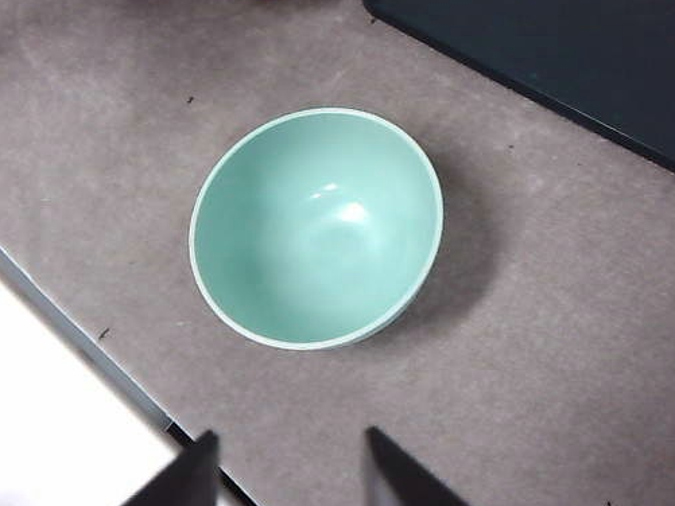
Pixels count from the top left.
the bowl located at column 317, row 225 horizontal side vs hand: Right.
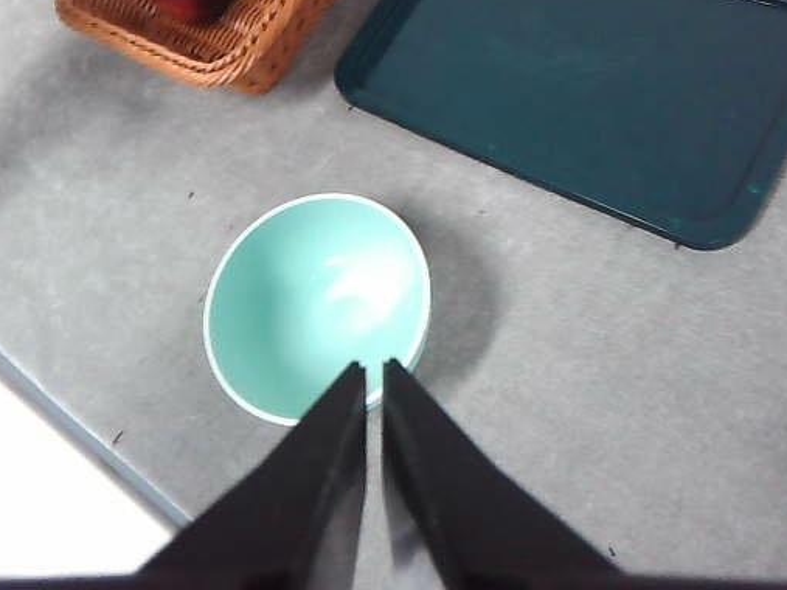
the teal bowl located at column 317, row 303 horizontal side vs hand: Left.
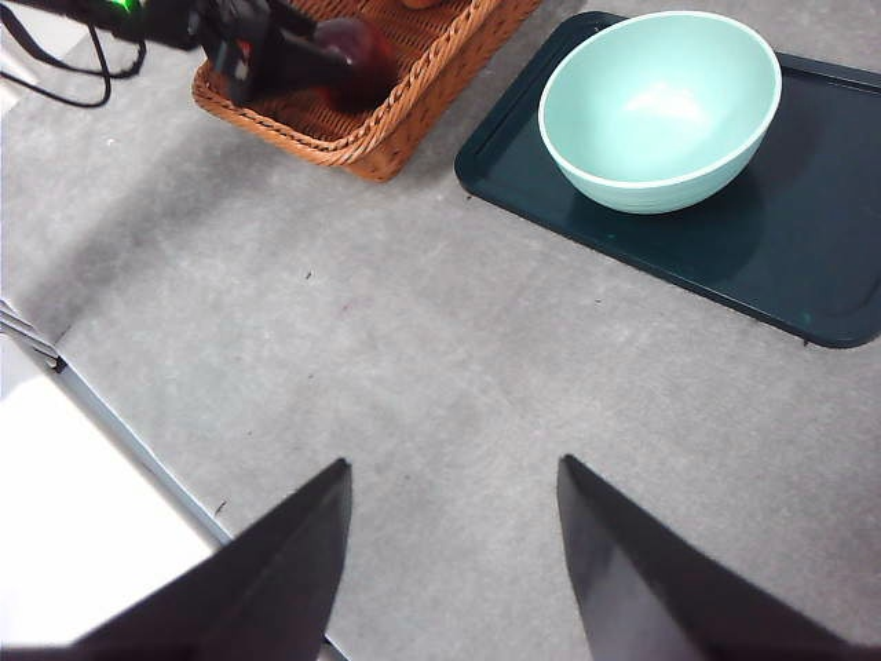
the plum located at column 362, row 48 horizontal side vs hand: Left.
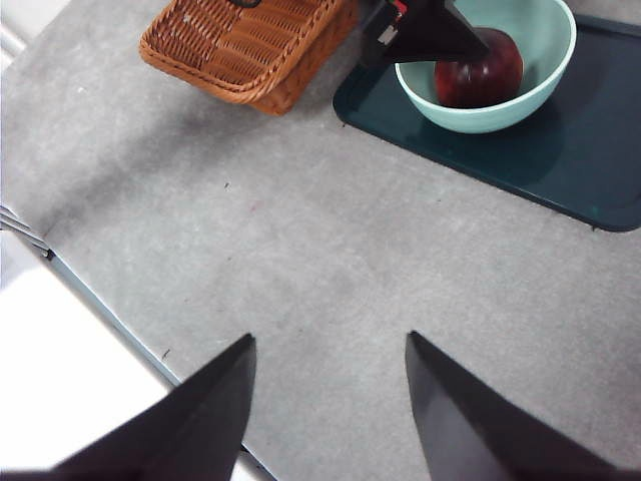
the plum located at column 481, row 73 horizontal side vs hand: Right.
